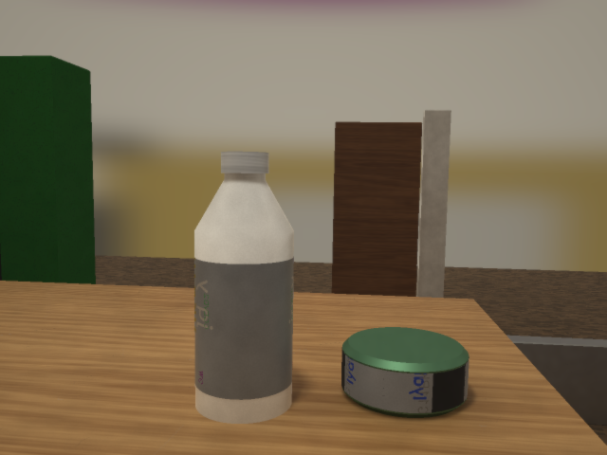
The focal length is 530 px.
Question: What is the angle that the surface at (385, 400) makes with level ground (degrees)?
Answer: 90 degrees

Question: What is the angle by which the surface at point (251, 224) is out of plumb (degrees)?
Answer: 30 degrees

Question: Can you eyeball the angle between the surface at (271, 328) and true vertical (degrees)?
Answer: 0 degrees

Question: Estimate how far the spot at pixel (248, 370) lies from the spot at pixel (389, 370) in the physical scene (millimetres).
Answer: 85 mm

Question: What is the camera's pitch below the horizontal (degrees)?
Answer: 6 degrees

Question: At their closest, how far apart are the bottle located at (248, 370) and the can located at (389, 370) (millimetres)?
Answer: 35 mm

